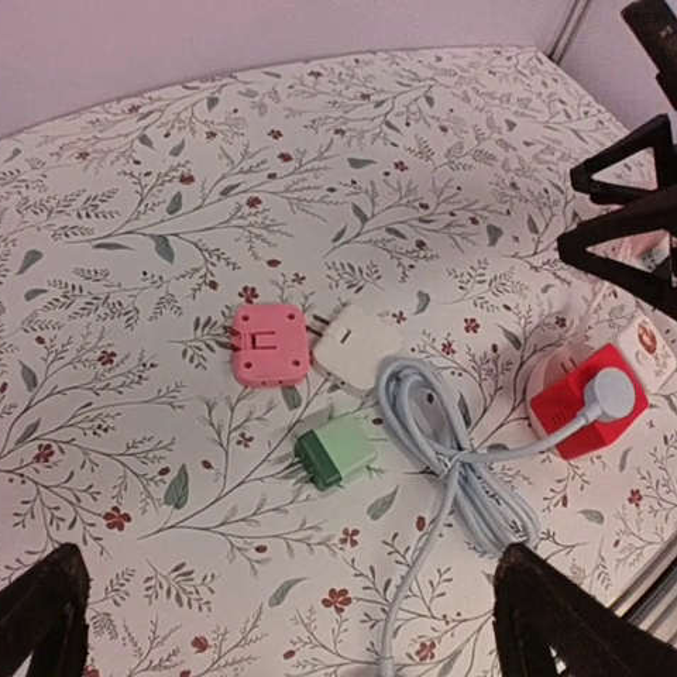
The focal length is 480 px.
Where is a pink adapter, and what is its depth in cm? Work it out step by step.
Position in the image: (271, 346)
Edge pixels: (233, 347), (308, 343)
Apparent size = √((308 - 233)² + (347 - 343)²) = 75 px
Real size ≈ 5.7 cm
Distance from the camera = focal length × real size / apparent size = 480 × 5.7 / 75 = 36.5 cm
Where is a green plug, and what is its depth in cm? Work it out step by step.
Position in the image: (333, 452)
Edge pixels: (305, 469), (366, 433)
Apparent size = √((366 - 305)² + (469 - 433)²) = 71 px
Real size ≈ 4.9 cm
Distance from the camera = focal length × real size / apparent size = 480 × 4.9 / 71 = 33.1 cm
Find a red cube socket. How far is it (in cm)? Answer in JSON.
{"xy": [559, 402], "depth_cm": 31.0}
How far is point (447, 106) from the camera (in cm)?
56.8
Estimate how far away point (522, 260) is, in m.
0.453
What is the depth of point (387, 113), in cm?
54.3
